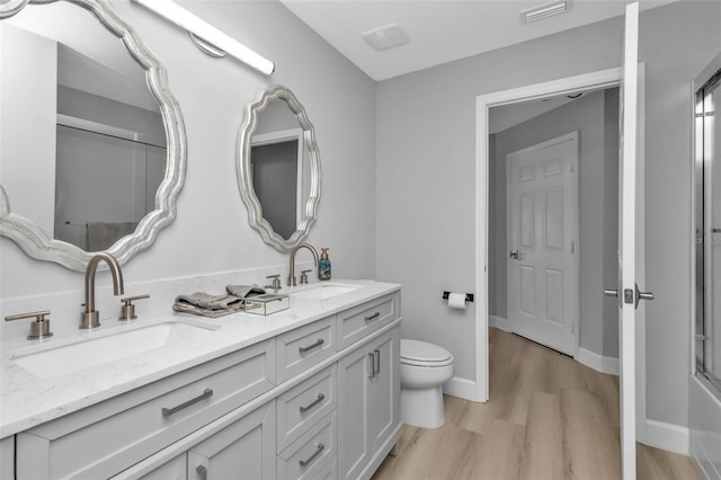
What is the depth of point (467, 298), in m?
2.562
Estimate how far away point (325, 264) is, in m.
2.166
